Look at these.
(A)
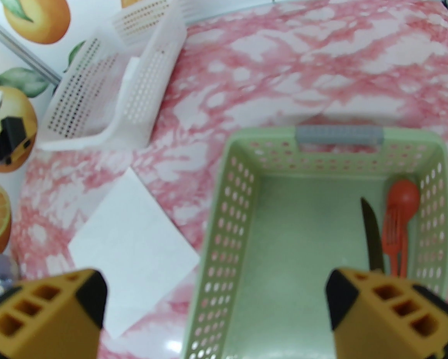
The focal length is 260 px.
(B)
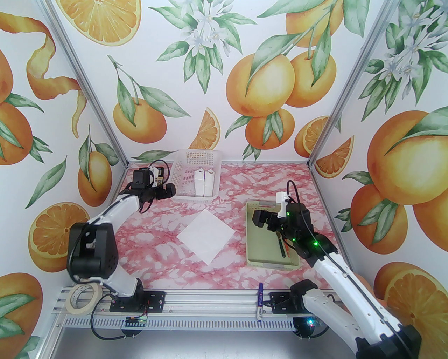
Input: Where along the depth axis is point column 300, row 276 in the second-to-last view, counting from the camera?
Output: 245 mm
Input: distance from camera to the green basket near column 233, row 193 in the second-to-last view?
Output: 250 mm
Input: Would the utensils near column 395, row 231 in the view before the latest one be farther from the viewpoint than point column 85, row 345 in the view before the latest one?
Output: yep
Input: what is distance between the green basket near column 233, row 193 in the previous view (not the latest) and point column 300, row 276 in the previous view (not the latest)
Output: 112 mm
